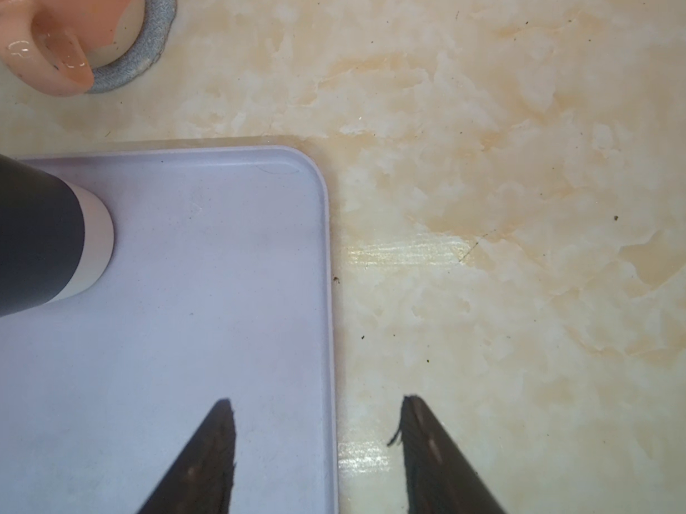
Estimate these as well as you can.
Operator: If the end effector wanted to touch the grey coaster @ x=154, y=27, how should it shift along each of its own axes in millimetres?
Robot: Left: 111mm, up: 75mm, forward: 229mm
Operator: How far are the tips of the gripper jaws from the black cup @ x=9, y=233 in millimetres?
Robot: ~154mm
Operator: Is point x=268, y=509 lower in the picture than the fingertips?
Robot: Yes
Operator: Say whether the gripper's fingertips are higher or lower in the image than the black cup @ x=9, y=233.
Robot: Lower
